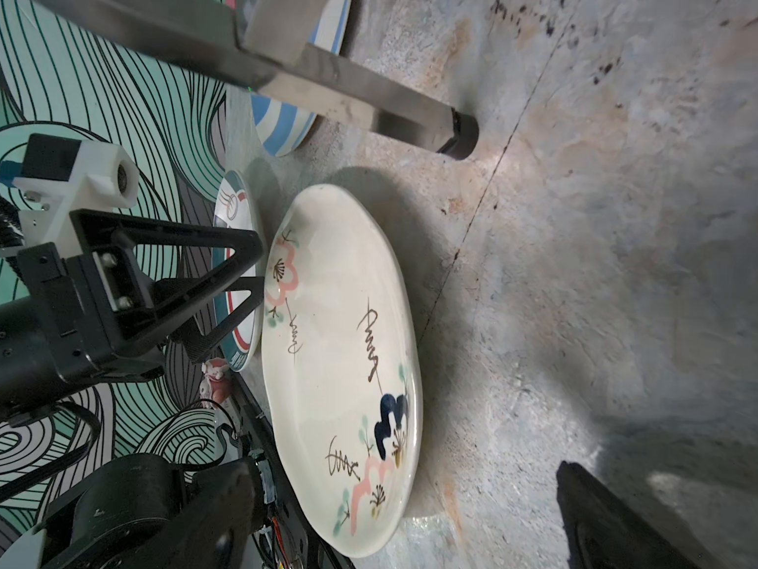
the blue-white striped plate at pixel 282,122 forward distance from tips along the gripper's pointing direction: 252 millimeters
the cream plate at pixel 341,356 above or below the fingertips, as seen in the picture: above
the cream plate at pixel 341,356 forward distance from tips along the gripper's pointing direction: 106 millimeters
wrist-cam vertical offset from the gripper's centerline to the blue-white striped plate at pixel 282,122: 81 millimeters up
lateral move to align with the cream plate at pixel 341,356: 36 millimeters left
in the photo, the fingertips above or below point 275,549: above
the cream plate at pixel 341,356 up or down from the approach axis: down
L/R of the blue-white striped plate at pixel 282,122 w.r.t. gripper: left
